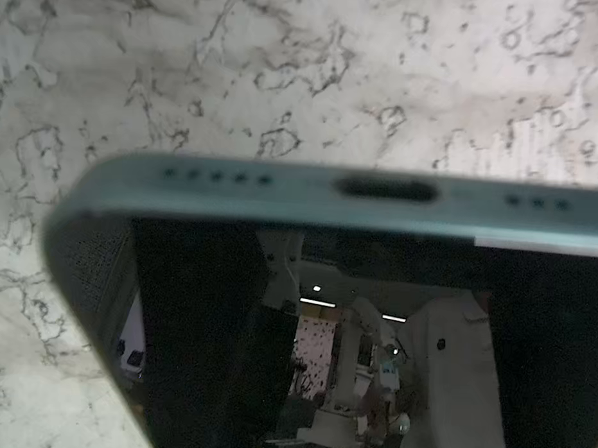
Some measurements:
Quick one: depth of pixel (482, 17)? I need it in cm. No need to be exact. Reply in plain English.
Maybe 13 cm.
Quick one: depth of pixel (118, 136)? I need it in cm. No need to be exact. Reply in plain English.
Maybe 15 cm.
Quick one: depth of pixel (8, 179)? I need it in cm. No need to be exact. Reply in plain English.
Maybe 15 cm.
Quick one: depth of pixel (101, 65)? I need it in cm. No need to be exact. Reply in plain English.
Maybe 14 cm.
Quick one: depth of pixel (85, 108)? I need it in cm. No need to be exact. Reply in plain English.
Maybe 15 cm.
Quick one: depth of pixel (86, 12)? I need it in cm. No need to be exact. Reply in plain English.
Maybe 14 cm.
Does pixel (314, 0) lie beyond 20 cm of the camera? Return a boolean.
false
